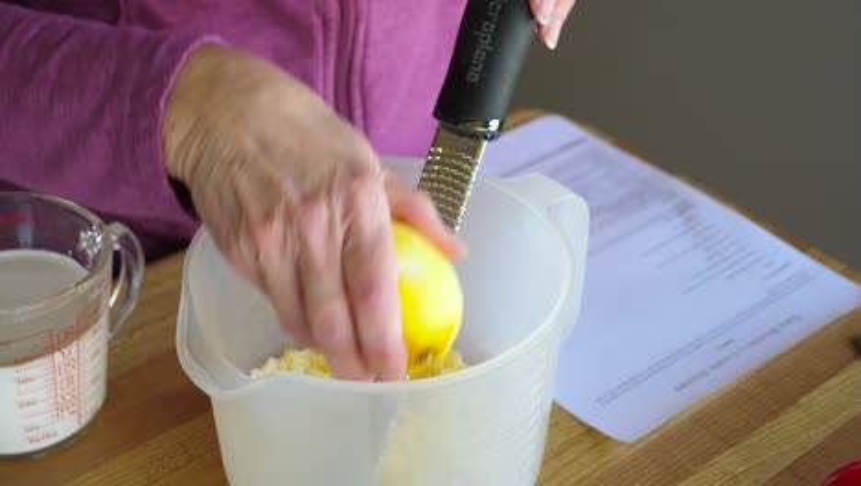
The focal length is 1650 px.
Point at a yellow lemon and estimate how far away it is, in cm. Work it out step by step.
Position in the image: (425, 299)
Endpoints: (414, 229), (433, 367)
Size in the image = √((433 - 414)² + (367 - 229)²) = 139 px
Real size ≈ 6.8 cm
Depth = focal length × real size / size in the image = 1650 × 6.8 / 139 = 80.7 cm
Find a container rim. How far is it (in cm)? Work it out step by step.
Position in the image: (383, 385)
Endpoints: (188, 370), (571, 289)
Size in the image = √((571 - 188)² + (370 - 289)²) = 391 px
Real size ≈ 18.7 cm
Depth = focal length × real size / size in the image = 1650 × 18.7 / 391 = 78.9 cm
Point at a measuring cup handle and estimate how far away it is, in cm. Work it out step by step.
Position in the image: (126, 275)
Endpoints: (111, 337), (127, 229)
Size in the image = √((127 - 111)² + (337 - 229)²) = 109 px
Real size ≈ 6.4 cm
Depth = focal length × real size / size in the image = 1650 × 6.4 / 109 = 96.9 cm
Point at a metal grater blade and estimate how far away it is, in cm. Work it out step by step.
Position in the image: (451, 173)
Endpoints: (446, 223), (457, 133)
Size in the image = √((457 - 446)² + (223 - 133)²) = 91 px
Real size ≈ 4.8 cm
Depth = focal length × real size / size in the image = 1650 × 4.8 / 91 = 87.0 cm
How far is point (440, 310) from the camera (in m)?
0.815
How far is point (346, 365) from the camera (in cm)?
76.9
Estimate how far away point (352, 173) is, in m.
0.773
